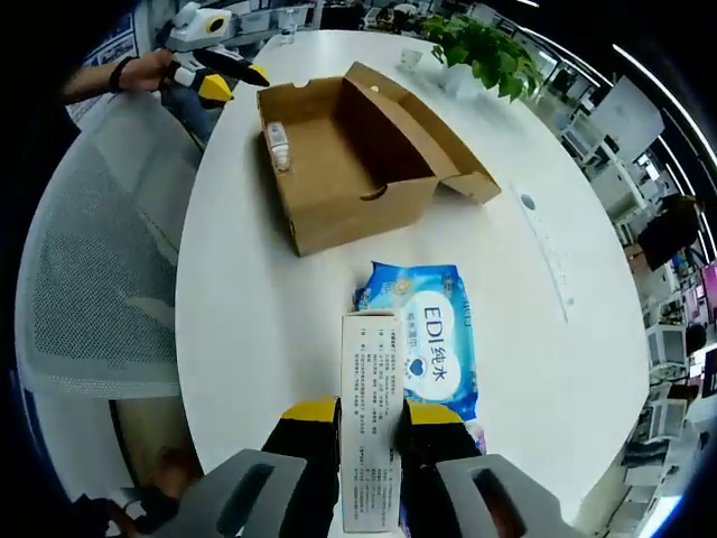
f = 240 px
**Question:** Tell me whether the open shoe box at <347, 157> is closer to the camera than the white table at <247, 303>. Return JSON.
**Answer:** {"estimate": false}

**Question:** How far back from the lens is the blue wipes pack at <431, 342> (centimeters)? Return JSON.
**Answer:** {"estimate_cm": 22.3}

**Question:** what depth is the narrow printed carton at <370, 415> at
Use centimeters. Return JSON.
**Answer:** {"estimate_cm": 9.2}

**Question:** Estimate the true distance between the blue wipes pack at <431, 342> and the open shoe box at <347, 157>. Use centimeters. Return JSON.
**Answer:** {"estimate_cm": 29.0}

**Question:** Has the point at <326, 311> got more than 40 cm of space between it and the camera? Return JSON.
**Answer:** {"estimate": false}

